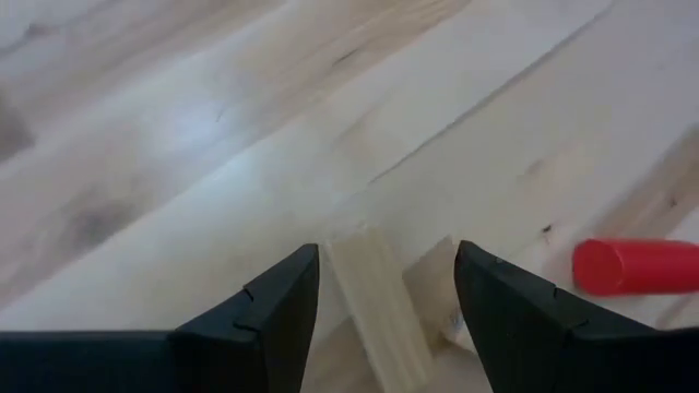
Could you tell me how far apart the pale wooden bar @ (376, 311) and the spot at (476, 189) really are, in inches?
Approx. 3.1 in.
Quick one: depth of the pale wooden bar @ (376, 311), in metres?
Approx. 0.158 m.
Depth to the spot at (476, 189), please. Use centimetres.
Approx. 17.7 cm.
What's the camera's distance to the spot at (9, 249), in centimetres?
Approx. 12.6 cm.
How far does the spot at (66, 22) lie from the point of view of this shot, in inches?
Approx. 5.2 in.
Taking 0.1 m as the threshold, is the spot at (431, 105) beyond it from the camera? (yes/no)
Yes.
